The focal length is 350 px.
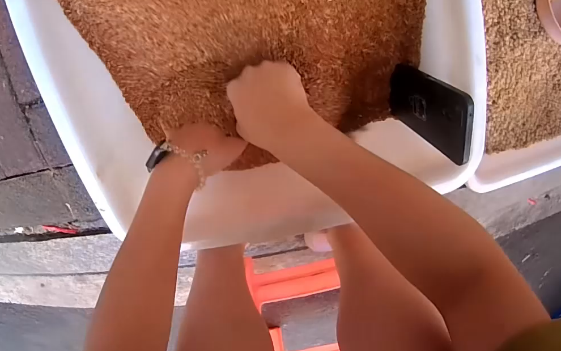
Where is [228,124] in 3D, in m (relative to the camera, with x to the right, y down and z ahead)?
(-0.057, -0.056, 0.378)

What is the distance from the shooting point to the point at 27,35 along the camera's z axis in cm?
23.0

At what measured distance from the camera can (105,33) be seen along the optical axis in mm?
307

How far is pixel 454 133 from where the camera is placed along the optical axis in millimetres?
326

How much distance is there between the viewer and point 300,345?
102.1 cm

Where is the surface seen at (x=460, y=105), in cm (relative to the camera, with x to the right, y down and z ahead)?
(17.9, -6.4, 30.6)

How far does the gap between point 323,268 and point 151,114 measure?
472 mm

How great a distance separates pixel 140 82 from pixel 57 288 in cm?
82.7

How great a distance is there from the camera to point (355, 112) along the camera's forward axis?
1.498 ft

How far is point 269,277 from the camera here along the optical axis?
28.69 inches

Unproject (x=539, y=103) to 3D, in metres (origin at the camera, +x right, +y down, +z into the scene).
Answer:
(0.402, -0.095, 0.419)

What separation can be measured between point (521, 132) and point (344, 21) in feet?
1.04

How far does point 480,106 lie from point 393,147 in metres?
0.12

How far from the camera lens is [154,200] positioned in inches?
12.39

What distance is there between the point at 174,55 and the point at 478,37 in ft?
1.03

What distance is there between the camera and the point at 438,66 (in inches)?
13.58

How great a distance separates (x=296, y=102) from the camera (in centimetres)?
32.0
